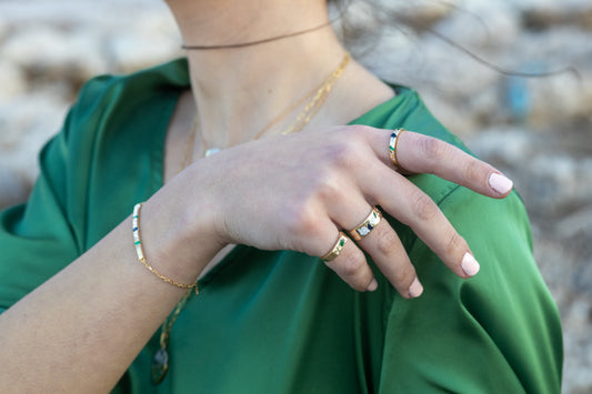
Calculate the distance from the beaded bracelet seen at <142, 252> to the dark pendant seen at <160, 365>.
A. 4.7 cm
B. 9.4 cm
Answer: B.
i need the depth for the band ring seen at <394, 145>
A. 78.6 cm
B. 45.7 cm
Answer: B.
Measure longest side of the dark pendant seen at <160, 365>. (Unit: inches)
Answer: 0.8 in
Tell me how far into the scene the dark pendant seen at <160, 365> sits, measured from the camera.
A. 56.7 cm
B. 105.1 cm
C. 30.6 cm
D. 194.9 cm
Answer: A.
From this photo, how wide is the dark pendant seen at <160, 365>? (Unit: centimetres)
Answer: 1.0 cm
